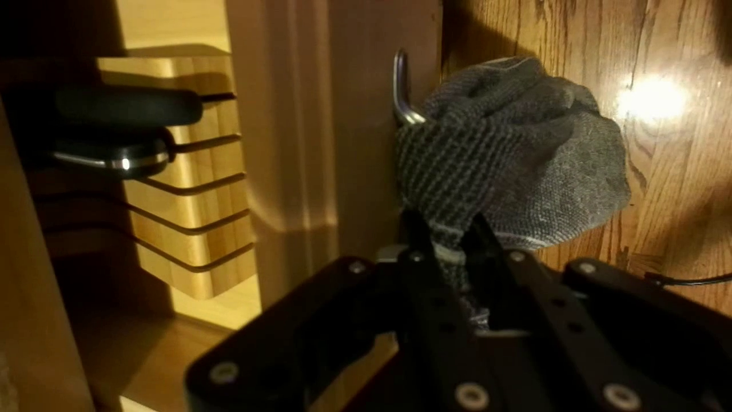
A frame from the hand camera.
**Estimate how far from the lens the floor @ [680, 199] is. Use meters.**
0.835 m

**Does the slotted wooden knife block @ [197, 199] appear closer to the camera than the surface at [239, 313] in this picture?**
yes

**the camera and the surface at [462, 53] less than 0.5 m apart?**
no

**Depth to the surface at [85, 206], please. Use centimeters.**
24.5 cm

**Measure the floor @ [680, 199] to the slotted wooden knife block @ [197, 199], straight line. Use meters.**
0.942 m

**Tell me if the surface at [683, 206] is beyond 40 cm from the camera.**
yes

